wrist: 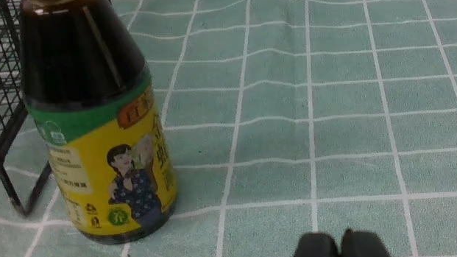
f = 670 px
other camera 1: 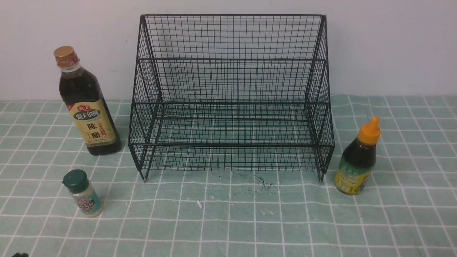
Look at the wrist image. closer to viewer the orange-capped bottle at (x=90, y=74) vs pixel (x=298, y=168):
The orange-capped bottle at (x=90, y=74).
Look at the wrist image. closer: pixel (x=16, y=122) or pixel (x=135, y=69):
Pixel (x=135, y=69).
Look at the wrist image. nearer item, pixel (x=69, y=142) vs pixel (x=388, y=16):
Pixel (x=69, y=142).
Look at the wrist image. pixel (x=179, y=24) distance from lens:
0.53 m.
